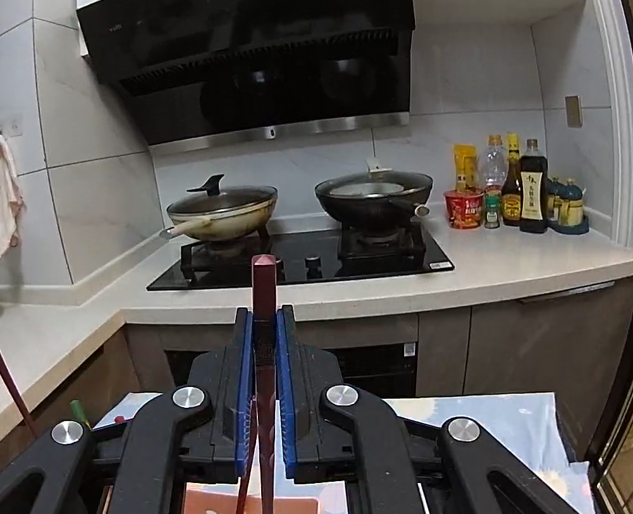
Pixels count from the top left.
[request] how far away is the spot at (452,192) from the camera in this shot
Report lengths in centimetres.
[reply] 119.2 centimeters
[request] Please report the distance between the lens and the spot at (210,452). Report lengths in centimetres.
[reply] 6.8 centimeters
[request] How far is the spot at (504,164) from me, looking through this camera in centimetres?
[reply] 115.6 centimeters
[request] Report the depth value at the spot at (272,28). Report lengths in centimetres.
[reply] 85.6 centimeters
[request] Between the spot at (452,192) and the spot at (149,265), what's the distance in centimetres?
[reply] 98.3 centimeters
